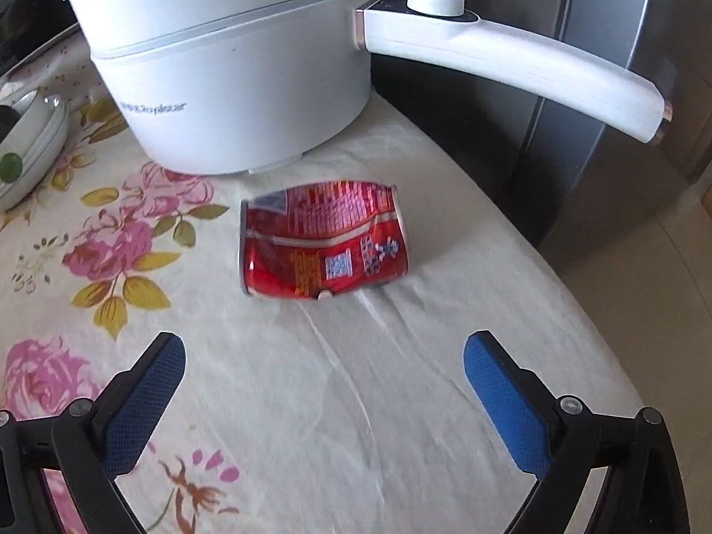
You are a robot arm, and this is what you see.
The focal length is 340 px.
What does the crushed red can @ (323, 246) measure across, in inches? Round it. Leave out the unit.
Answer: 3
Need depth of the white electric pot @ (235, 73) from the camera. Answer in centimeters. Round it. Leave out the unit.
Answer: 17
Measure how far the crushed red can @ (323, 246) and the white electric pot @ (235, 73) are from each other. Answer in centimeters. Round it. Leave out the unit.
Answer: 11
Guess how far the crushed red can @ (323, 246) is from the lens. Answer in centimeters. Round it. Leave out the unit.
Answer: 17
